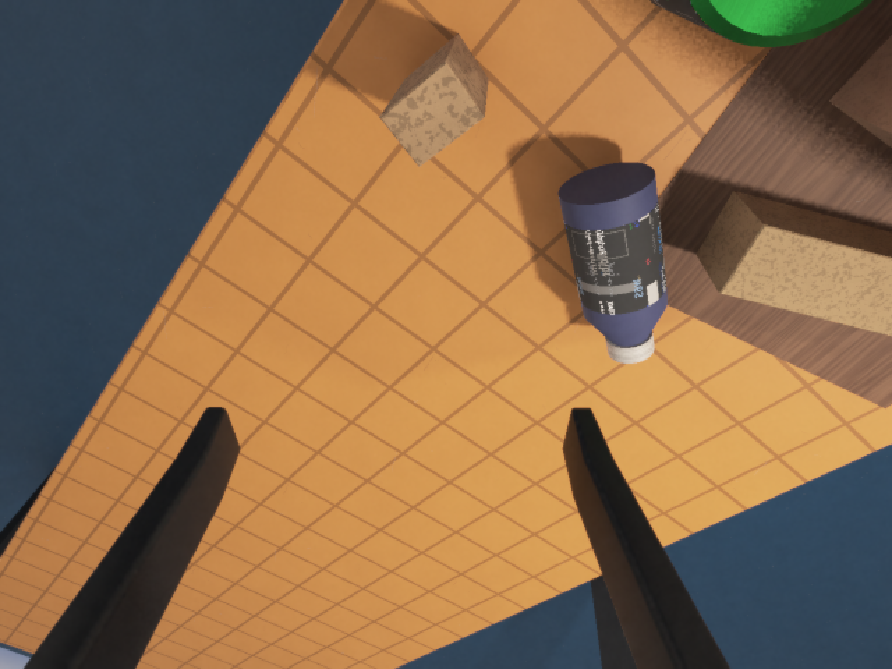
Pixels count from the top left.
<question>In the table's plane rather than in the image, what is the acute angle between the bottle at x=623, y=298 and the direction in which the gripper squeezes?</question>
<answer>About 72°.</answer>
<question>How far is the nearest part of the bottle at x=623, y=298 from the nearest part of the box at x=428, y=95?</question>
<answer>About 6.9 centimetres.</answer>
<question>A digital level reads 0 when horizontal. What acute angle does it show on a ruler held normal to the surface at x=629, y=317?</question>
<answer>About 89°.</answer>
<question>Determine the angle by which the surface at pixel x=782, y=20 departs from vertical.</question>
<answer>About 90°.</answer>
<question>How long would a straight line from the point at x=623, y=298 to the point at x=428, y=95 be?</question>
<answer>About 15.8 centimetres.</answer>
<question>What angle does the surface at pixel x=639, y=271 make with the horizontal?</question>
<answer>About 19°.</answer>
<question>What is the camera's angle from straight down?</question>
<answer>About 37°.</answer>
